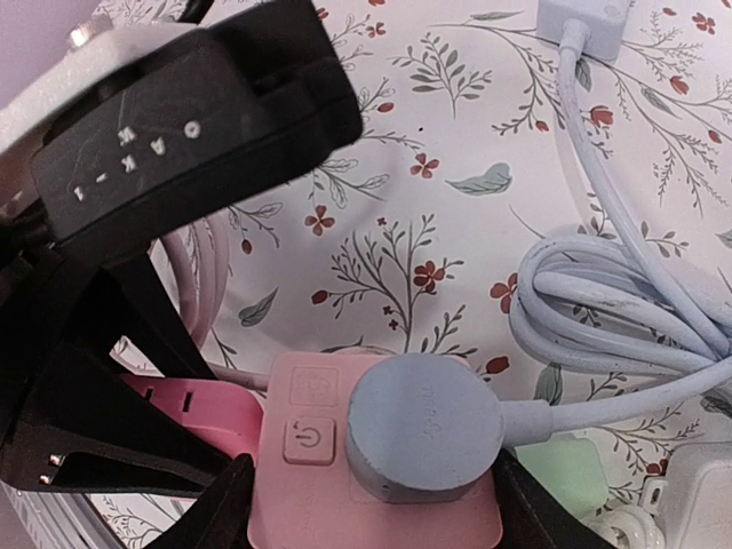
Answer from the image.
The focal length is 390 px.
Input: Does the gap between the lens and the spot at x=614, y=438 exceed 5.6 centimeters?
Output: Yep
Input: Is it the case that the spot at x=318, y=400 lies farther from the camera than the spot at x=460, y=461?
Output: Yep
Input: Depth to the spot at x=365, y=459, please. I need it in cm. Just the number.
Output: 7.3
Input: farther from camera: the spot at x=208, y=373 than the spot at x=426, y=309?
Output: Nope
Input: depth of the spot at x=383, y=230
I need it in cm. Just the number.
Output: 17.1
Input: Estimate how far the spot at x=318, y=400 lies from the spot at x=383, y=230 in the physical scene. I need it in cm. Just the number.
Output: 9.3
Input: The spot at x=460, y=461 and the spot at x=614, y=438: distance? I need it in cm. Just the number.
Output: 10.3
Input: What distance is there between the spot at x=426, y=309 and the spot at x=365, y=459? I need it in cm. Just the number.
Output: 9.4
